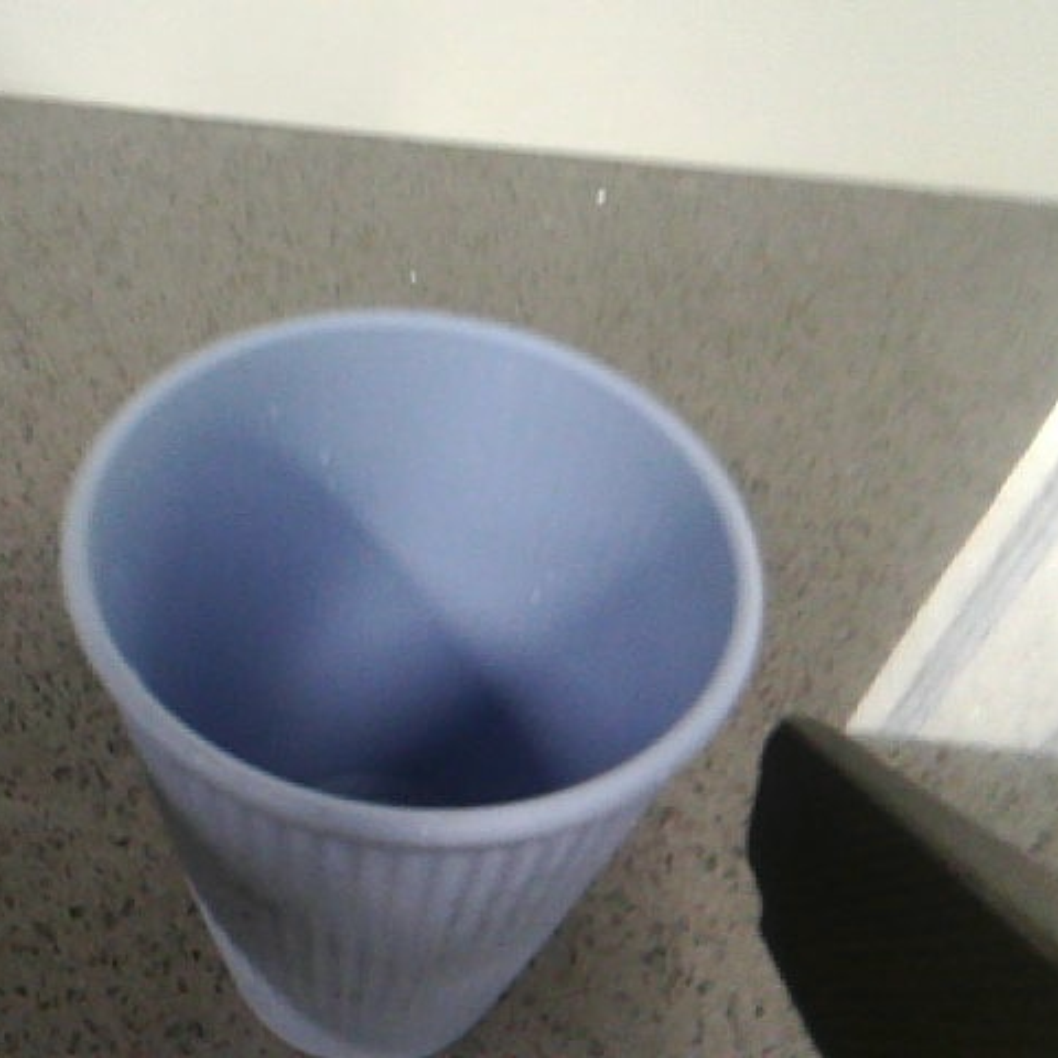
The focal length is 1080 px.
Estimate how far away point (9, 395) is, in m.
0.307
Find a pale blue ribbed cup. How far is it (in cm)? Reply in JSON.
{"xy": [411, 578], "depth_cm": 18.3}
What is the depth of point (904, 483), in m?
0.303
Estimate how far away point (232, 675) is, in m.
0.179
